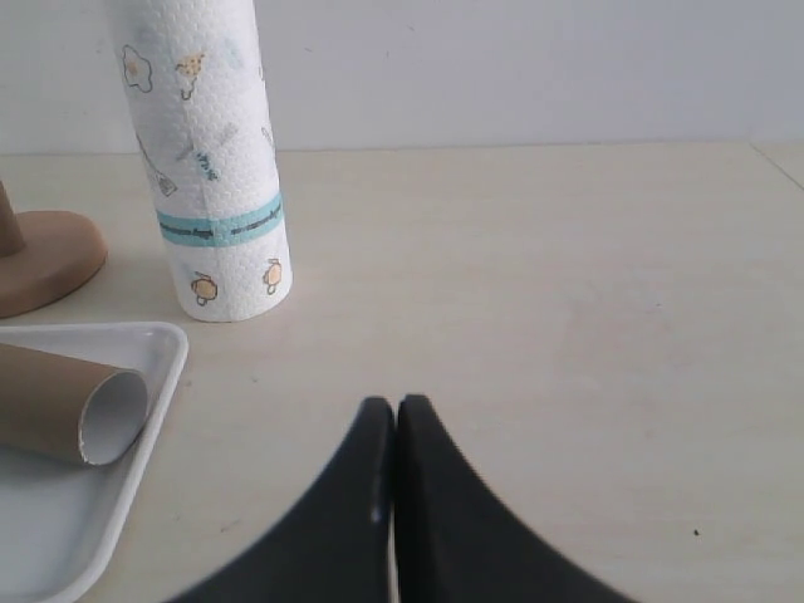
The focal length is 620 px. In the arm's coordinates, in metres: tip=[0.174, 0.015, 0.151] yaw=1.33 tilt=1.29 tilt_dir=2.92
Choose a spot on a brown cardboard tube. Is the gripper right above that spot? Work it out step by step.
Brown cardboard tube: at (68, 408)
Where the gripper would land: below the image
Gap right in the image ≈ -0.167 m
Gap up in the image ≈ 0.130 m
Image right, in the arm's axes = (cos(yaw), sin(yaw)) = (cos(1.33), sin(1.33)) = (0.238, 0.971)
Image up, in the arm's axes = (-sin(yaw), cos(yaw)) = (-0.971, 0.238)
Move = gap right × image right + gap up × image up = -0.167 × (0.238, 0.971) + 0.130 × (-0.971, 0.238) = (-0.166, -0.131) m
New position = tip + move = (0.174, 0.015) + (-0.166, -0.131) = (0.008, -0.116) m
Length of the move = √((-0.166)² + (-0.131)²) = 0.211 m
Lined up (within 0.02 m)? 0.211 ≥ 0.02, so no
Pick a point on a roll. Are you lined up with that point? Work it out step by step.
Roll: at (189, 53)
Where the gripper would land: below the image
Gap right in the image ≈ -0.111 m
Gap up in the image ≈ 0.261 m
Image right, in the arm's axes = (cos(yaw), sin(yaw)) = (cos(1.33), sin(1.33)) = (0.238, 0.971)
Image up, in the arm's axes = (-sin(yaw), cos(yaw)) = (-0.971, 0.238)
Move = gap right × image right + gap up × image up = -0.111 × (0.238, 0.971) + 0.261 × (-0.971, 0.238) = (-0.280, -0.046) m
New position = tip + move = (0.174, 0.015) + (-0.280, -0.046) = (-0.106, -0.031) m
Length of the move = √((-0.280)² + (-0.046)²) = 0.284 m
Lined up (within 0.02 m)? 0.284 ≥ 0.02, so no
